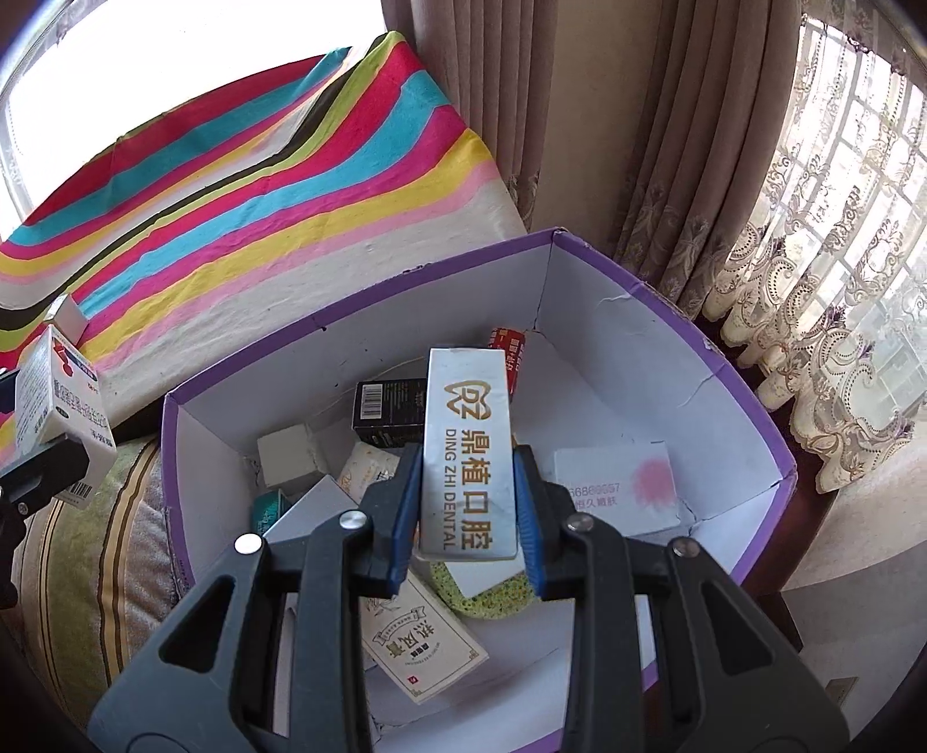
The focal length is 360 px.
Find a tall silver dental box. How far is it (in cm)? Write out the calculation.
Location: (468, 452)
Edges: (423, 454), (512, 454)
Size in the image = 512 - 423 = 89 px
Actual size ≈ 2.7 cm
Distance from the camera = focal length × actual size / size in the image = 360 × 2.7 / 89 = 10.9 cm
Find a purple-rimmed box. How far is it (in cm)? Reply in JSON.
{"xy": [643, 295], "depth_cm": 21.4}
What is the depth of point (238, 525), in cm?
18.1
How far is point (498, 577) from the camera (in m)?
0.16
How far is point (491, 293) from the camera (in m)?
0.26
